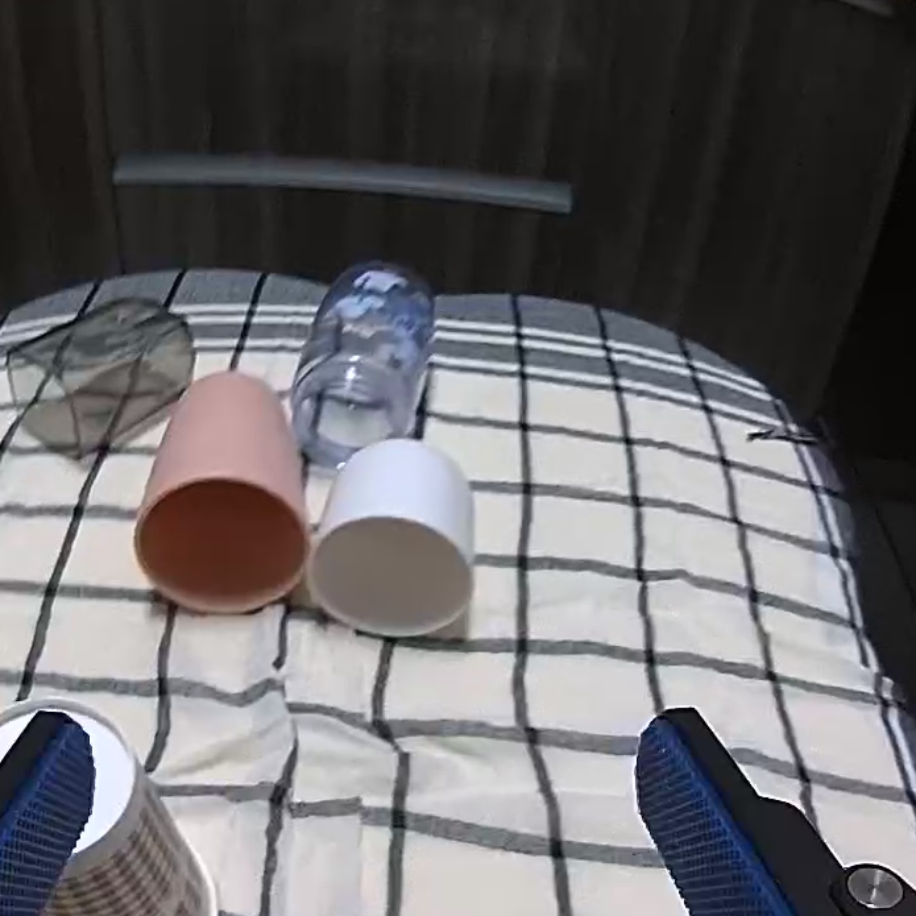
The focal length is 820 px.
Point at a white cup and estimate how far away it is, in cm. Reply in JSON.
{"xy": [392, 564], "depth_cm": 33.0}
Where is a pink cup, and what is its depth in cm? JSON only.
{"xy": [223, 510], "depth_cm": 36.3}
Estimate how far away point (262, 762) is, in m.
0.30
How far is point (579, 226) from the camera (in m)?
0.96
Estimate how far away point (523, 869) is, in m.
0.27
